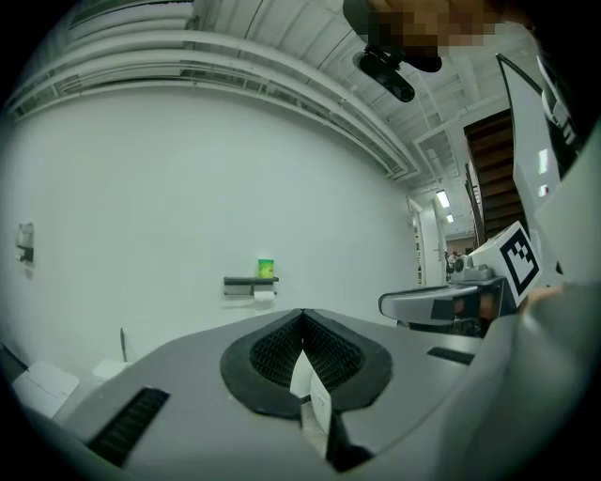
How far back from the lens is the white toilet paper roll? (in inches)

28.0 in

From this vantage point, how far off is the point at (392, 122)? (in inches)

52.2 in

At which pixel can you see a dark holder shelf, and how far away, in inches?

(249, 281), 27.1 in

